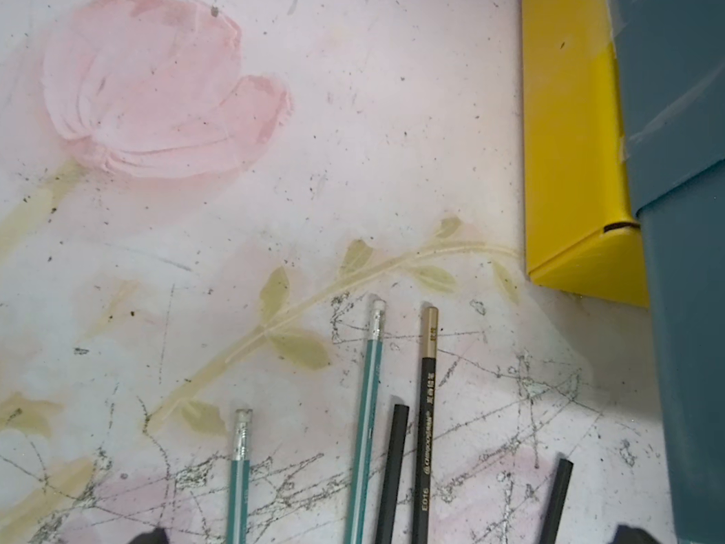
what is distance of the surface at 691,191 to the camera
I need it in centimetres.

16.3 centimetres

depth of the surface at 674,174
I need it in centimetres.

16.9 centimetres

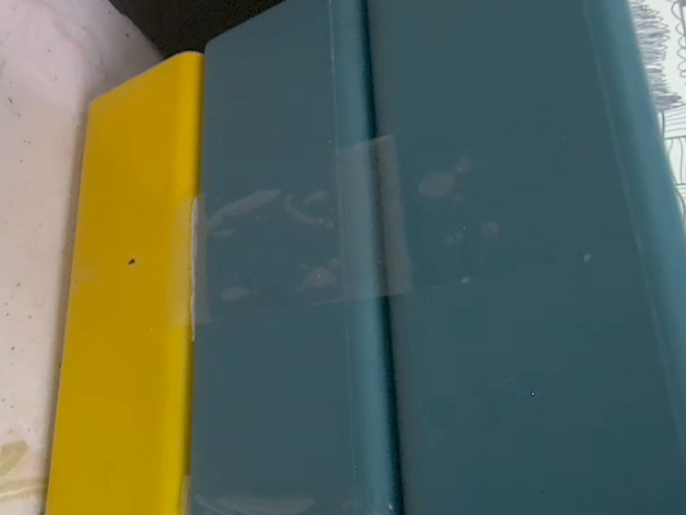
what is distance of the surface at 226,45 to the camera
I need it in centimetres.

25.0 centimetres

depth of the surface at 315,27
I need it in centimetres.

22.6 centimetres

